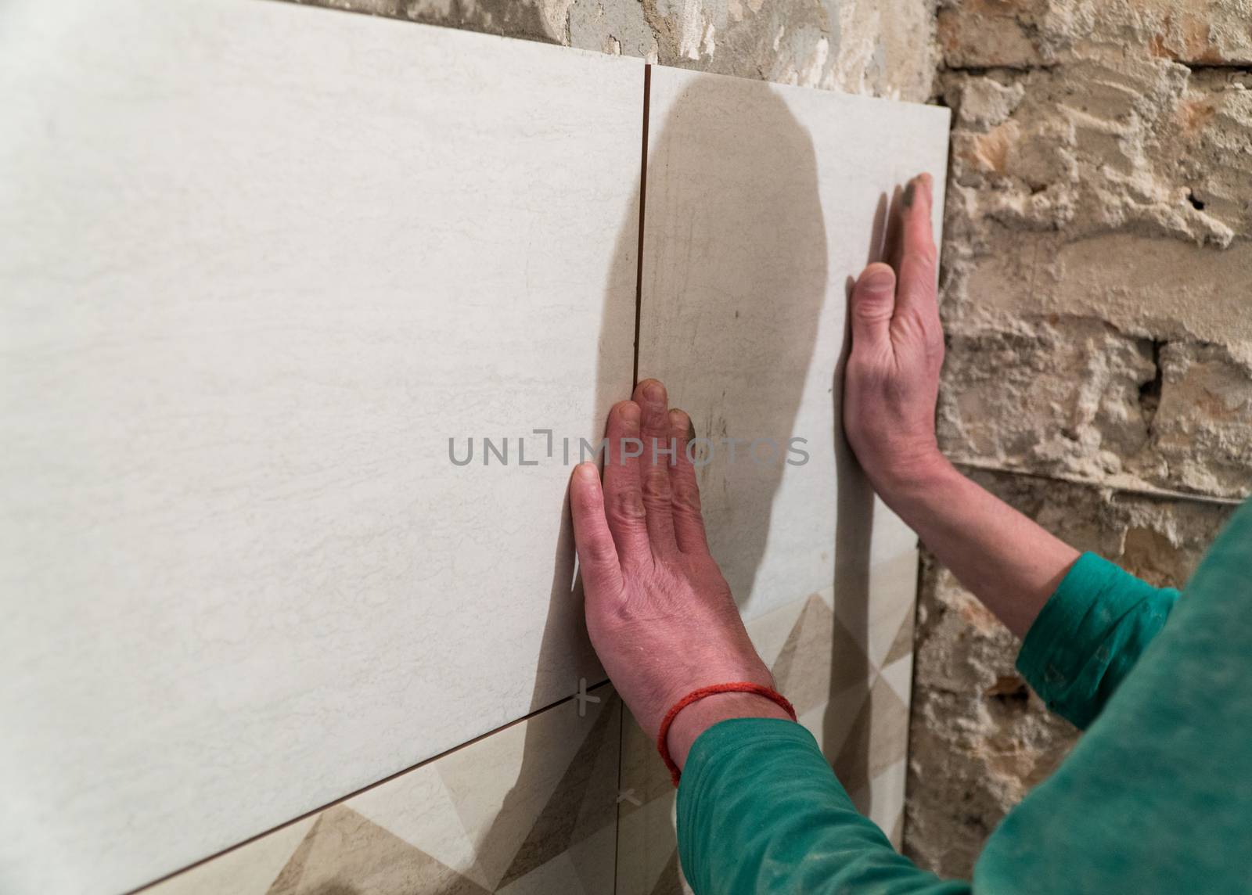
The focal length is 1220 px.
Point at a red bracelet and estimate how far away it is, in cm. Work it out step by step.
Location: (700, 696)
Opposite edges: (656, 742), (771, 688)
Size in the image = √((771 − 656)² + (742 − 688)²) = 127 px
Real size ≈ 6.4 cm
Depth = focal length × real size / size in the image = 1220 × 6.4 / 127 = 61.5 cm
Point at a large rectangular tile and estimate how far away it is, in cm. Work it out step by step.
Location: (770, 304)
Opposite edges: (770, 87), (774, 605)
Size in the image = √((774 − 770)² + (605 − 87)²) = 518 px
Real size ≈ 30.3 cm
Depth = focal length × real size / size in the image = 1220 × 30.3 / 518 = 71.4 cm
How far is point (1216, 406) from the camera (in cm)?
78.2
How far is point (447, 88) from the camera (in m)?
0.521
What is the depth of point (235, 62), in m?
0.458
